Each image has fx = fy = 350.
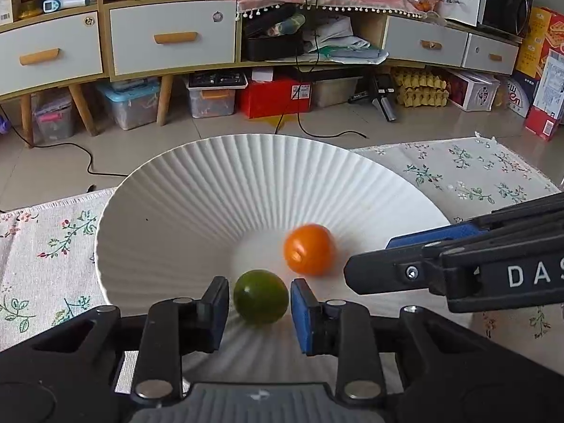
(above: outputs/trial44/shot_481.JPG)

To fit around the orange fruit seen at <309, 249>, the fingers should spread three centimetres.
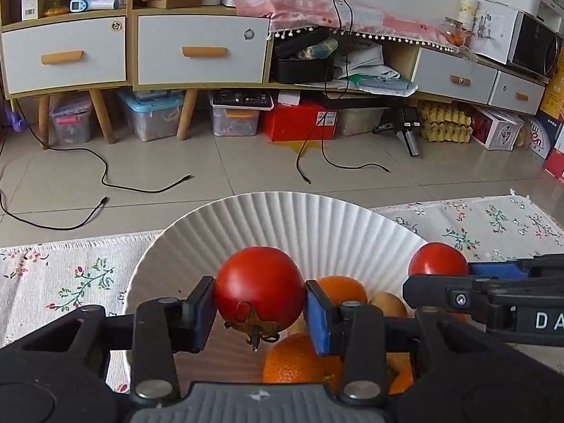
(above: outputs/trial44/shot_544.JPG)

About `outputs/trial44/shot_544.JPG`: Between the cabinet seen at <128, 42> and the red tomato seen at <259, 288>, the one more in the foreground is the red tomato.
